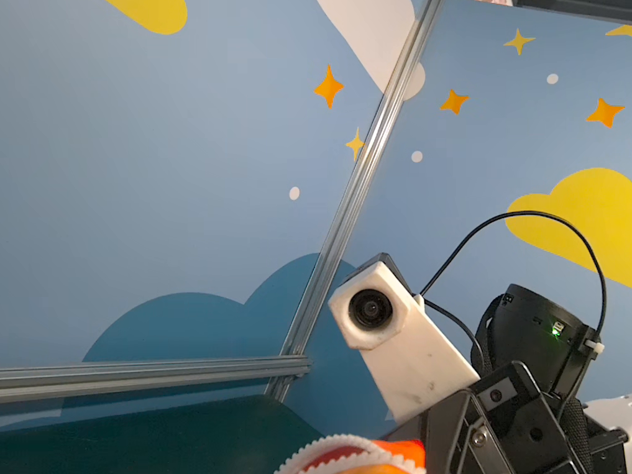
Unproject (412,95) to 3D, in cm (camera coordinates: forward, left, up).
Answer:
(89.4, -21.4, 28.1)

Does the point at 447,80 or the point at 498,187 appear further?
the point at 447,80

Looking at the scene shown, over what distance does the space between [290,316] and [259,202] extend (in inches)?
10.60

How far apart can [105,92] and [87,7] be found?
77mm

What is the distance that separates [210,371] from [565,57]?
2.681 ft

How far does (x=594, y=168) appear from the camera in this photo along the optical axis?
661 mm

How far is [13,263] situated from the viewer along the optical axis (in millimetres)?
538

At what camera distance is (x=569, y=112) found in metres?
0.700

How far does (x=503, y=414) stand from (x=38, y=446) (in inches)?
23.07

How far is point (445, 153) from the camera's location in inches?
32.80

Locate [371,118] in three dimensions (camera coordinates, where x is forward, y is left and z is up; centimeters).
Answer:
(89.1, -12.4, 22.8)

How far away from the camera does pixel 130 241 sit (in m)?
0.619

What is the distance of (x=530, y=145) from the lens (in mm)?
734

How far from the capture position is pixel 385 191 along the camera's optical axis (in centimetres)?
90.0

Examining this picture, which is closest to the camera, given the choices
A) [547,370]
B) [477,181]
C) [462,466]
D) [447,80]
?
[462,466]

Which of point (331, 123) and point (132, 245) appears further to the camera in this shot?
point (331, 123)

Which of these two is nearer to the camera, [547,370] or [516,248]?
[547,370]

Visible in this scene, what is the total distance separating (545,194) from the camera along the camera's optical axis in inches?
27.78

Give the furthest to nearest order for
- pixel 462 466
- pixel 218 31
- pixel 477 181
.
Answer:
pixel 477 181 > pixel 218 31 > pixel 462 466

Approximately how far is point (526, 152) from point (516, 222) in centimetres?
12.8

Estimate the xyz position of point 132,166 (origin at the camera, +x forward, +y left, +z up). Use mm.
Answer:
(590, 211, 77)

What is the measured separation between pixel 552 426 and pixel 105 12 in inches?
21.89

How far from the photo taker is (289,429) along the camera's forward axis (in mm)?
809
